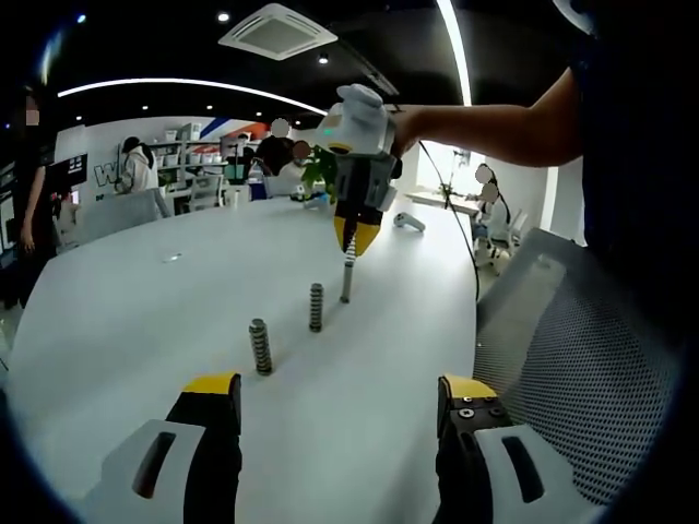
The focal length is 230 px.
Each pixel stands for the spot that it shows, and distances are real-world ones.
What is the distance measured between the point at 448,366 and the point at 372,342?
0.302 feet

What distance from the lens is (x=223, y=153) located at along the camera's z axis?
3.443 metres

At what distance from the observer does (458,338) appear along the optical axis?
0.267 metres

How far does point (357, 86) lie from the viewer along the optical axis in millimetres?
172

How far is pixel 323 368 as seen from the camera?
21.4cm

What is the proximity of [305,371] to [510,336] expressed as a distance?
250 mm

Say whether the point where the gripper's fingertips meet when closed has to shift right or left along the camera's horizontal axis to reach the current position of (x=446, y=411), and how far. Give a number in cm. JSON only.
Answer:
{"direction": "right", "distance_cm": 3.9}

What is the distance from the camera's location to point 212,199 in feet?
7.683

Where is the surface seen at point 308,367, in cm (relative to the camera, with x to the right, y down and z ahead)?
(-3.6, 9.5, 21.4)

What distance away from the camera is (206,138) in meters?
3.946

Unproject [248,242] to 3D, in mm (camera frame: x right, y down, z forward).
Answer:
(-249, -74, 560)

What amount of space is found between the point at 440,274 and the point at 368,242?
257 mm

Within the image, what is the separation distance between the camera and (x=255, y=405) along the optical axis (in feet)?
0.532

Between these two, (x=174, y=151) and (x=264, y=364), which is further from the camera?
(x=174, y=151)

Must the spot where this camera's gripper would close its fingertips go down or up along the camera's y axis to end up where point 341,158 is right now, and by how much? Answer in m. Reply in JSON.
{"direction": "up", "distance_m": 0.205}

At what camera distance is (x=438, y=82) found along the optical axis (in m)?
2.929

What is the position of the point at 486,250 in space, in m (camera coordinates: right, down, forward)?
(2.197, -0.325, 3.099)

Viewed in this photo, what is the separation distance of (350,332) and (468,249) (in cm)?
59.1

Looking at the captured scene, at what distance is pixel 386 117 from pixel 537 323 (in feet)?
0.950

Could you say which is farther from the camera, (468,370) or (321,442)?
(468,370)

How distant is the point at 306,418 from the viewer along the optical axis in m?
0.159

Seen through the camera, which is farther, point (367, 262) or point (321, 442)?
point (367, 262)

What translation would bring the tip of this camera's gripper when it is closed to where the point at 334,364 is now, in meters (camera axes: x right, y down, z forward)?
(-0.014, 0.035, 0.106)

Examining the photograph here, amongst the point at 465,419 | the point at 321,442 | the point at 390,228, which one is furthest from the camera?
the point at 390,228

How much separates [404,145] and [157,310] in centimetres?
40.8

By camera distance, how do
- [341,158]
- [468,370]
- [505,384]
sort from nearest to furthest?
[505,384] → [468,370] → [341,158]

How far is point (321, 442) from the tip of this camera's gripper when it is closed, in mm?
78
